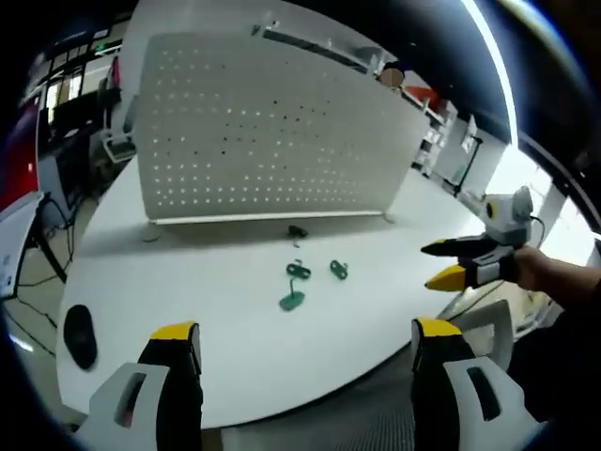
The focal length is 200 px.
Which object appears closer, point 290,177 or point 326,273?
point 326,273

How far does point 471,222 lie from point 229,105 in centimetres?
162.3

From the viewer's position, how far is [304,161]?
0.409m

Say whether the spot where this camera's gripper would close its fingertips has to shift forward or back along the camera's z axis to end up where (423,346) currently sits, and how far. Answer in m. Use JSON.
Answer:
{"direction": "back", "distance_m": 0.053}

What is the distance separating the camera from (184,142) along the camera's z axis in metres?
0.276

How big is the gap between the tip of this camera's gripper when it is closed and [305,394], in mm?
175

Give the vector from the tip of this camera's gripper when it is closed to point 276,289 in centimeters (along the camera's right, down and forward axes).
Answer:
(-4.2, 4.9, 19.4)

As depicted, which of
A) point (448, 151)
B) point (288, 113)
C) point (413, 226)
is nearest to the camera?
point (288, 113)

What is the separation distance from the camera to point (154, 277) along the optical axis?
0.256 metres

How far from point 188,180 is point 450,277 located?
43.6 cm

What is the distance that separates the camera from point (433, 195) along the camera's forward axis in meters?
1.192

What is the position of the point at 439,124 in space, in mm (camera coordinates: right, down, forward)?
(2921, -2272, 3136)

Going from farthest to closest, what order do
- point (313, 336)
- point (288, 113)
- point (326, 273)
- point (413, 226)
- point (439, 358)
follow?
point (413, 226)
point (326, 273)
point (288, 113)
point (313, 336)
point (439, 358)

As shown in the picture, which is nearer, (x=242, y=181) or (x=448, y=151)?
(x=242, y=181)

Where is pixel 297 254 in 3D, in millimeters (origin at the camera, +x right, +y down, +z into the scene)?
(-13, 49, 399)

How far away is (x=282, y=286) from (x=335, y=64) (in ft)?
1.388

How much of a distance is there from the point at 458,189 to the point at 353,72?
208.6cm

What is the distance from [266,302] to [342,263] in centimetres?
18.6

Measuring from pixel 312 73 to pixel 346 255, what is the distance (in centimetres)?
38.1

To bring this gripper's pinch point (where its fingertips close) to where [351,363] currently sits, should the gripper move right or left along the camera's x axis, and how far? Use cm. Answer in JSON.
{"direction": "right", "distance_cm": 7.3}

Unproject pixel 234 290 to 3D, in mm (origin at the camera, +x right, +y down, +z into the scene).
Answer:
(-110, 96, 293)

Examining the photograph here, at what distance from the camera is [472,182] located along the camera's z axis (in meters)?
3.413

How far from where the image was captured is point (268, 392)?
18.5 cm

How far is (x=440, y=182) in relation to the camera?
1.810 metres

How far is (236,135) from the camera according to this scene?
31.2 centimetres

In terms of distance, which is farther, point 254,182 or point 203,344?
point 254,182

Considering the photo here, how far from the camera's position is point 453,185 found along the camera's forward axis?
1.681 metres
